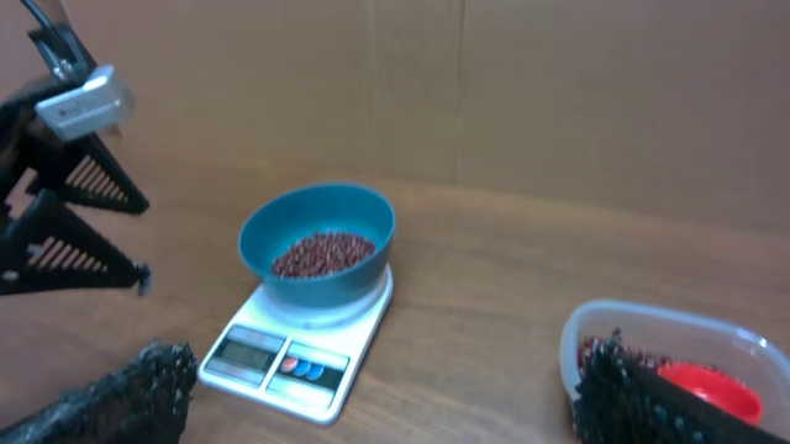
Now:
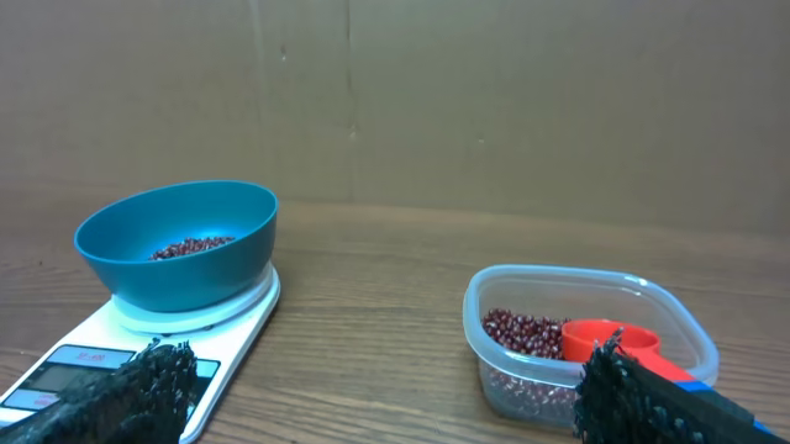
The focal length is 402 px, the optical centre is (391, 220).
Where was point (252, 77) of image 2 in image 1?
[365, 63]
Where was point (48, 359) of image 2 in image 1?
[226, 336]
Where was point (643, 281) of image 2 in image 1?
[759, 341]
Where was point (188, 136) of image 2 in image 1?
[306, 115]
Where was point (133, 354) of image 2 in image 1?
[284, 341]
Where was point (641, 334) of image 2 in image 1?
[744, 396]
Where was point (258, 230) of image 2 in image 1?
[378, 252]
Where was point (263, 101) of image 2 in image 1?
[375, 87]
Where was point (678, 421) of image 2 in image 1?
on the gripper
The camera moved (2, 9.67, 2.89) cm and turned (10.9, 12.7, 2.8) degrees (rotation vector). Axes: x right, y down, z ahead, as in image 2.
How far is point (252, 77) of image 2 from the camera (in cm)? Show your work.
Same point in image 1: (365, 63)
Lens distortion: small
With the camera's turn undone = (365, 63) rotated by (-10.9, -12.7, -2.8) degrees = (271, 145)
Disparity in y = 145 − 77 = 68 px
Pixels from centre = 145 − 220 = -75 px
Depth = (focal length × move down − pixels from centre × move ahead) / disparity = (402 × 9.67 − (-75) × 2.89) / 68 = (3887.34 − (-216.75)) / 68 = 4104.09 / 68 = 60.4 cm
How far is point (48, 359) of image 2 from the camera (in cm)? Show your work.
Same point in image 1: (226, 336)
Lens distortion: small
With the camera's turn undone = (226, 336) rotated by (-10.9, -12.7, -2.8) degrees = (98, 461)
Disparity in y = 461 − 359 = 102 px
Pixels from centre = 461 − 220 = 241 px
Depth = (focal length × move down − pixels from centre × move ahead) / disparity = (402 × 9.67 − 241 × 2.89) / 102 = (3887.34 − 696.49) / 102 = 3190.85 / 102 = 31.3 cm
